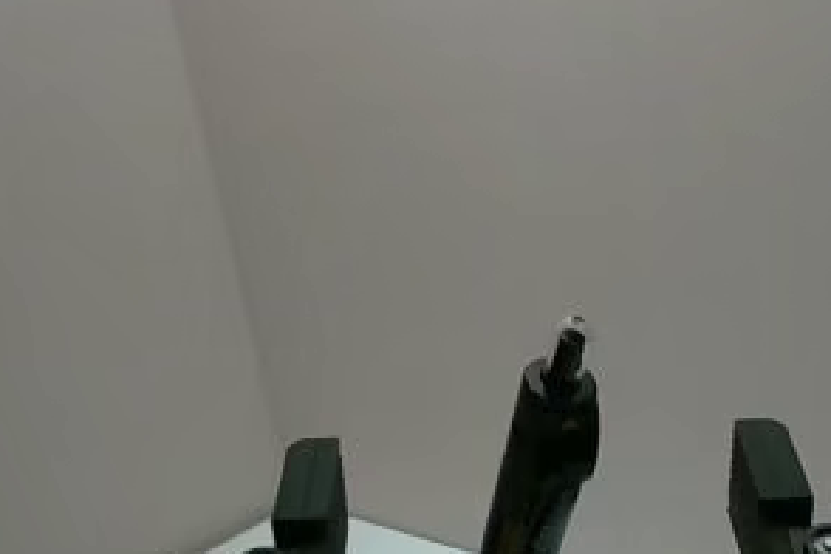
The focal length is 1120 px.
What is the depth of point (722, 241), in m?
0.610
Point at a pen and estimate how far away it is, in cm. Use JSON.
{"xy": [532, 521], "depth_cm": 16.7}
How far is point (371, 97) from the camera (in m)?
0.789
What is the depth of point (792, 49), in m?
0.553
